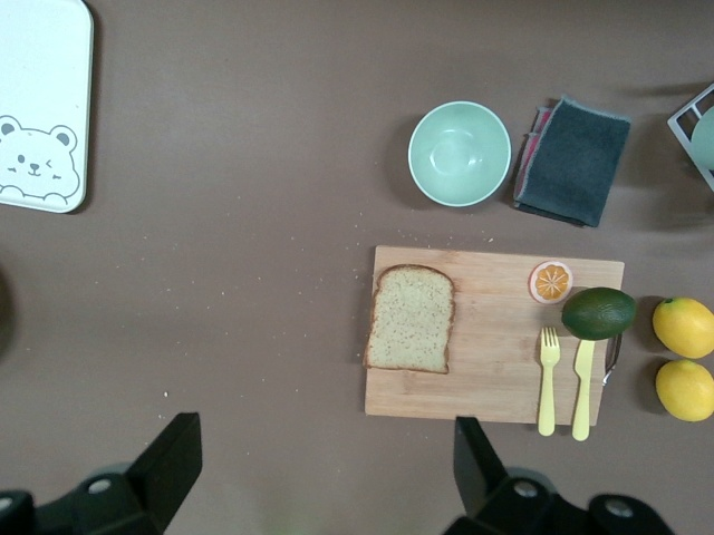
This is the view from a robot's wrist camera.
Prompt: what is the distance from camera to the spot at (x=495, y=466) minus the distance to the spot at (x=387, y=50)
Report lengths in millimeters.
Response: -414

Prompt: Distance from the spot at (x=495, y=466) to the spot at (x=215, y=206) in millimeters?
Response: 521

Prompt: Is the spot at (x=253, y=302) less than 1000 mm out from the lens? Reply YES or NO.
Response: YES

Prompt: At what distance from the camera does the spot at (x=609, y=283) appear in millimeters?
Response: 564

